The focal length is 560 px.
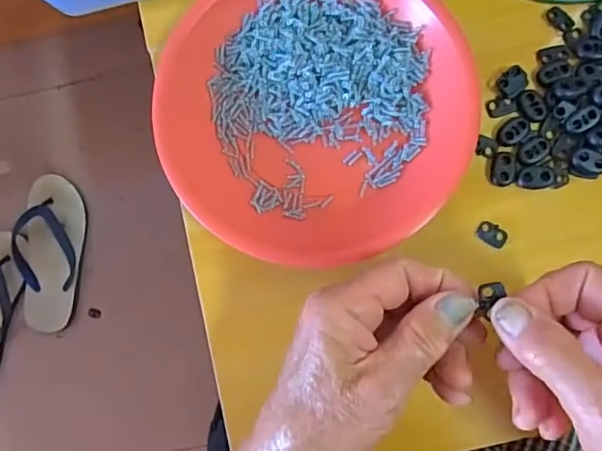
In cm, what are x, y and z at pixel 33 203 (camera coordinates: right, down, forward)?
(-41.8, -3.4, 87.6)

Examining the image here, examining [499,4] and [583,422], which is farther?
[499,4]

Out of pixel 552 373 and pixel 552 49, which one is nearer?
pixel 552 373

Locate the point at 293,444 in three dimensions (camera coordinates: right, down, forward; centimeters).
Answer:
(-0.4, 9.8, 25.5)

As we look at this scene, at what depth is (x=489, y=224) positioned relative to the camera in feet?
1.16

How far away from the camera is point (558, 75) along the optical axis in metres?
0.36

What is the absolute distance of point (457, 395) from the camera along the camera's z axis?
0.914 feet

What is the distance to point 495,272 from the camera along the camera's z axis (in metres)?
0.35

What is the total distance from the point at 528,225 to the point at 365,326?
0.15m

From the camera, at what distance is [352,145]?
362mm

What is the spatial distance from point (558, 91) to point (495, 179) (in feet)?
0.21

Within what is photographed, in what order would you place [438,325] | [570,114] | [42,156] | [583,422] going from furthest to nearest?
[42,156] → [570,114] → [438,325] → [583,422]

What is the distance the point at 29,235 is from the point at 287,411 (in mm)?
731

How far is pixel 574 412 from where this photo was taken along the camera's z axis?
234 millimetres

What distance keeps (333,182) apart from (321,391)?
0.15 metres

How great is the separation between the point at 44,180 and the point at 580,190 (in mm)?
775

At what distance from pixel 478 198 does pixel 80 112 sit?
72.0cm

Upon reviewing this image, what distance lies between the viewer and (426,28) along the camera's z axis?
349 mm

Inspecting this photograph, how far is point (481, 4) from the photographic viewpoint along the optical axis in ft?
1.22

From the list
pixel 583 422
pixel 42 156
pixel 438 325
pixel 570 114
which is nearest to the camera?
pixel 583 422

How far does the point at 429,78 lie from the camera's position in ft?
1.17

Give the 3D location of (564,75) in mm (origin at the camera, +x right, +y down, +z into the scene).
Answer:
(166, -95, 355)

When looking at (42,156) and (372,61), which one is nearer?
(372,61)
